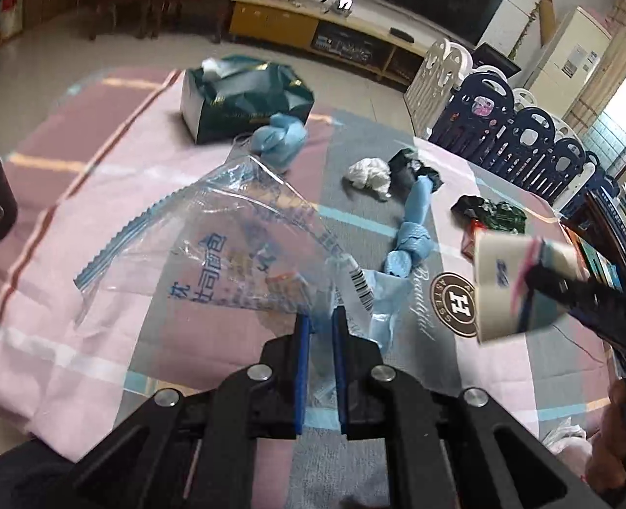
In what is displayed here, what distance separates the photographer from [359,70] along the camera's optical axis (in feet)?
6.798

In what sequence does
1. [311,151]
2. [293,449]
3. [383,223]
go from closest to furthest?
[293,449] < [383,223] < [311,151]

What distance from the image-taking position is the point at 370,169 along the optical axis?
1.114ft

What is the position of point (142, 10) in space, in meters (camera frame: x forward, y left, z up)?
(1.395, 1.292, 1.793)

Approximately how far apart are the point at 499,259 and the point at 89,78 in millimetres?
629

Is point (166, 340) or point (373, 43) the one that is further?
point (373, 43)

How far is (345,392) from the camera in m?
0.074

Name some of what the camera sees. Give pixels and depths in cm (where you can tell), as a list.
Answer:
- checked tablecloth [87, 200]: 23.1 cm
- clear plastic bag [232, 239]
- round brown emblem [459, 306]: 29.6 cm

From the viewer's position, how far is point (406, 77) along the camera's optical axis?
1960 millimetres

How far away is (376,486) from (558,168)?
2094 mm

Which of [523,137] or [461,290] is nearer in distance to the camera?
[461,290]

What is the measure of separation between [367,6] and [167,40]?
1.604 meters

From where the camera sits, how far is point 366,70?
204.7cm

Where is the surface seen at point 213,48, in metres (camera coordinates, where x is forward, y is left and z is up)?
(1.661, 0.710, 1.438)

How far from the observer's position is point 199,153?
1.018 feet

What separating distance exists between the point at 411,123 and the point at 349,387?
1.968 m

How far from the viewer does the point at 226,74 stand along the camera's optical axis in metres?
0.297

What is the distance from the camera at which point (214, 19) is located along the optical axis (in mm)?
1856
